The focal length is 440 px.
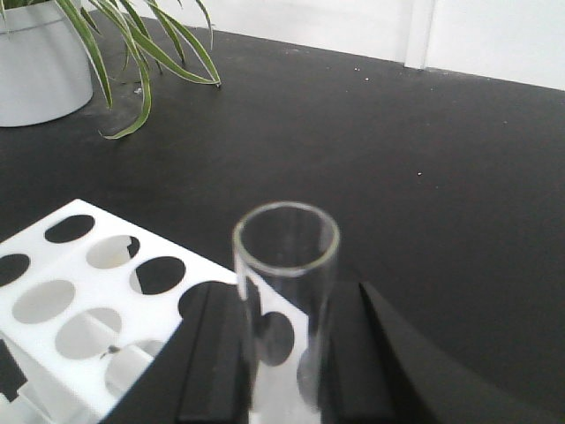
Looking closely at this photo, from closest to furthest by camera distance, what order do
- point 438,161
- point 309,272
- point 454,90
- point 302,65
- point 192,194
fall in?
point 309,272
point 192,194
point 438,161
point 454,90
point 302,65

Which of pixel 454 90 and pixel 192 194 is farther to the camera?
pixel 454 90

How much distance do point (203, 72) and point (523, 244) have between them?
1.619 feet

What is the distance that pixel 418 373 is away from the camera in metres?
0.072

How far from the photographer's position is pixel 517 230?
369 mm

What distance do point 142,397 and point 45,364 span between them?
0.394 ft

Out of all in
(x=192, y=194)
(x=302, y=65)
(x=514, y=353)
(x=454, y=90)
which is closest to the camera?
(x=514, y=353)

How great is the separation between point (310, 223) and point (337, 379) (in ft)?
0.113

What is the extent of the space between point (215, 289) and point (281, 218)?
2.4 cm

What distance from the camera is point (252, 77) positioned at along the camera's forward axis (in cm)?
67.6

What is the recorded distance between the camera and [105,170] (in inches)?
18.25

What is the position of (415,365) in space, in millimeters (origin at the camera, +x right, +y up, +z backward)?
(22, -28, -75)

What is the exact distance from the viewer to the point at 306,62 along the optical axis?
736 millimetres

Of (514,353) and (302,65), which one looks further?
(302,65)

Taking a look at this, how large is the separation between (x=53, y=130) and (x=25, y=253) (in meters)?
0.378

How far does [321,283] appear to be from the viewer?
0.286 feet

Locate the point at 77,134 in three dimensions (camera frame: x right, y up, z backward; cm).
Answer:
(-24.8, 7.6, -52.6)

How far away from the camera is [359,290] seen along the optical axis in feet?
0.353

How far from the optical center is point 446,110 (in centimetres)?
56.6

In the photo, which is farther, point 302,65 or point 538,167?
point 302,65

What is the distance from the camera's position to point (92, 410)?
15.1 centimetres

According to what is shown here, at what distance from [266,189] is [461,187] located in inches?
7.38

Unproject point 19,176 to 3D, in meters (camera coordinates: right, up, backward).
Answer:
(-0.273, 0.022, -0.455)
